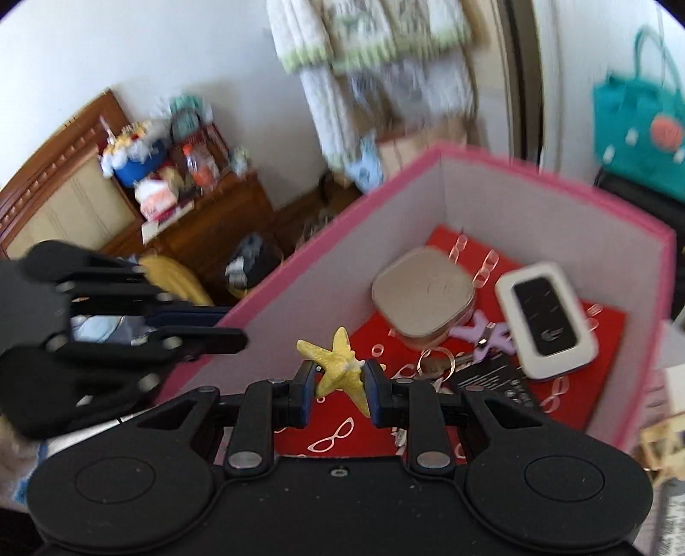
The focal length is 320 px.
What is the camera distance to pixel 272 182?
4.738ft

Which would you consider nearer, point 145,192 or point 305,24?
point 305,24

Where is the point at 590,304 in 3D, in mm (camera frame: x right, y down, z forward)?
(207, 5, 203)

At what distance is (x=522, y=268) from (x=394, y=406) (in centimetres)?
22.4

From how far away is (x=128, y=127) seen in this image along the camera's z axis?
885mm

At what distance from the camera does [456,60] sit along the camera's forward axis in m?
0.787

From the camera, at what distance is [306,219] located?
5.110 ft

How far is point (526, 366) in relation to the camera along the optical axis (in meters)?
0.191

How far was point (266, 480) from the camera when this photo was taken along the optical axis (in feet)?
0.171

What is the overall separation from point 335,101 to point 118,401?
35.54 inches

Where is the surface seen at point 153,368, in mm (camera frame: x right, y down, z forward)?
(-93, 35, 139)

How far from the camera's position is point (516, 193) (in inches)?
8.33

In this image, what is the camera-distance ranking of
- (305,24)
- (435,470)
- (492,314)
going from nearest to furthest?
(435,470) < (492,314) < (305,24)

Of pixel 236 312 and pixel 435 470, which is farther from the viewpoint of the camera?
pixel 236 312

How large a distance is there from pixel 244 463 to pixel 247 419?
1.7 centimetres

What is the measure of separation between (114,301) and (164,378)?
0.055 m

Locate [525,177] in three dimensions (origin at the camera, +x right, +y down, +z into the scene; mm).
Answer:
(139, -89, 195)

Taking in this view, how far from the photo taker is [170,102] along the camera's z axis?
0.922 meters

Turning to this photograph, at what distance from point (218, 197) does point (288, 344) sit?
0.911m

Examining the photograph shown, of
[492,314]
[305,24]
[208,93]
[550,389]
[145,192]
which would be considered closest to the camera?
[550,389]

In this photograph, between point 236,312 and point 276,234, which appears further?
point 276,234

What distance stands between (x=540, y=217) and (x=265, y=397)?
0.763 ft

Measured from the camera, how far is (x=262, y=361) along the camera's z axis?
9.02 inches
